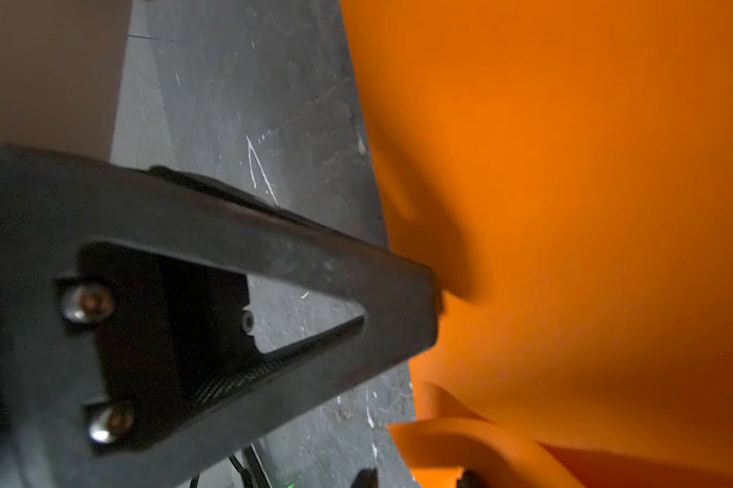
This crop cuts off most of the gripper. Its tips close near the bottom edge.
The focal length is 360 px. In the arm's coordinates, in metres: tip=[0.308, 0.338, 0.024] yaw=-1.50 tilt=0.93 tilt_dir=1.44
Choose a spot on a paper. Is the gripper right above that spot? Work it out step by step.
Paper: at (648, 240)
Spot straight below the gripper: (424, 479)
Gap right in the image ≈ 0.041 m
Gap up in the image ≈ 0.066 m
Image right, in the arm's axes = (cos(yaw), sin(yaw)) = (cos(-1.50), sin(-1.50)) = (0.071, -0.997)
Image up, in the arm's axes = (-sin(yaw), cos(yaw)) = (0.997, 0.071)
Move = gap right * image right + gap up * image up = 0.041 * (0.071, -0.997) + 0.066 * (0.997, 0.071) = (0.069, -0.036) m
Target = tip + move = (0.308, 0.338) + (0.069, -0.036) = (0.377, 0.302) m
Length of the move = sqrt(0.069^2 + (-0.036)^2) = 0.078 m
Lined up (within 0.02 m)? 0.078 >= 0.02, so no
